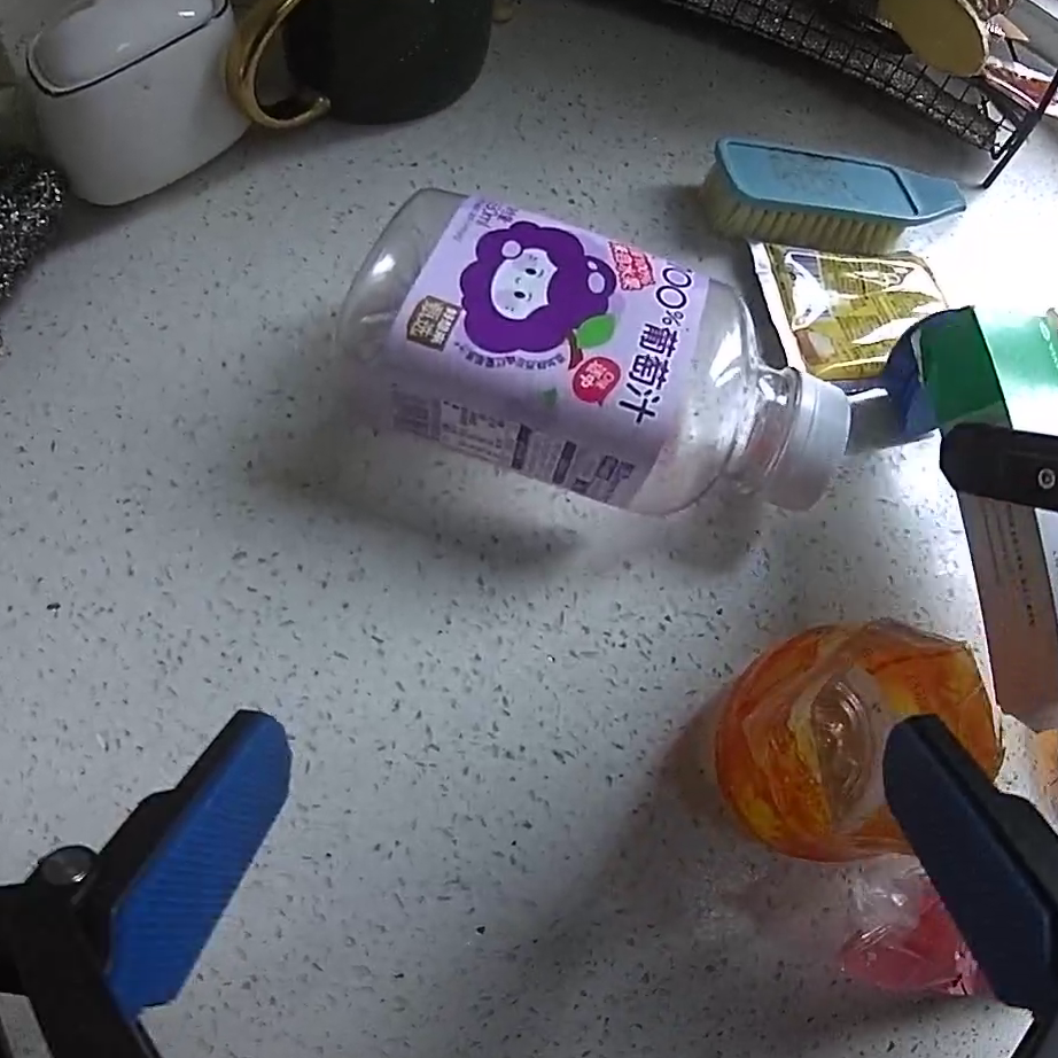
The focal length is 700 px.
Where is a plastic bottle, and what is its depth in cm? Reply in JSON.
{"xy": [542, 348], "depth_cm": 16.1}
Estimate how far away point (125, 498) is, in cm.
18.0
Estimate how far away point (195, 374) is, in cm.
19.7
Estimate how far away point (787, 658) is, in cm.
16.6
